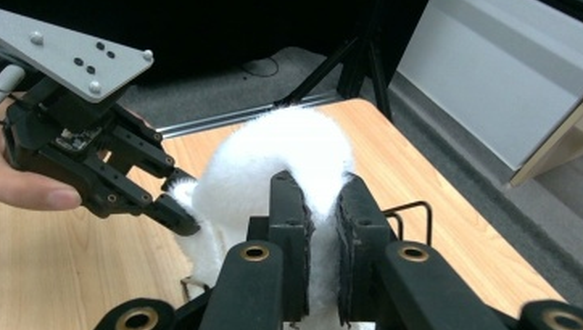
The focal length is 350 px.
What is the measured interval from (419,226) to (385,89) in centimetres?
108.3

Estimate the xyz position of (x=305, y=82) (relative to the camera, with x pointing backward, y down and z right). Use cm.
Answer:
(-143.6, -33.3, 5.5)

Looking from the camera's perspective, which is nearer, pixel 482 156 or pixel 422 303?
pixel 422 303

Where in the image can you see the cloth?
(282,155)

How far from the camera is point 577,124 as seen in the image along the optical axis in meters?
1.15

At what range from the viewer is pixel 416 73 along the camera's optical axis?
5.367ft

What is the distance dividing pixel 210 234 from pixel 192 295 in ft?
0.40

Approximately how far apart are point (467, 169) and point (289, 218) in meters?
1.52

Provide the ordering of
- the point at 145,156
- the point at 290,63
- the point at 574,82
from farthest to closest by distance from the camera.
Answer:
the point at 290,63 > the point at 574,82 > the point at 145,156

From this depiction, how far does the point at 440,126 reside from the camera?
5.135 ft

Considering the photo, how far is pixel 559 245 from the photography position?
1.20 m

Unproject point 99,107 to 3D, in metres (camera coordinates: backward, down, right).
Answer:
(-0.198, -0.033, -0.110)

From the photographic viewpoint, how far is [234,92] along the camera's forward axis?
1.60 metres

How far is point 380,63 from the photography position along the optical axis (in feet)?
4.71

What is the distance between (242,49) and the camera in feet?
5.15

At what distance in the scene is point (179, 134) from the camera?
136.8 cm

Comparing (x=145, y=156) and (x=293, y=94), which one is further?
(x=293, y=94)

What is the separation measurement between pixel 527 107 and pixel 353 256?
1441mm
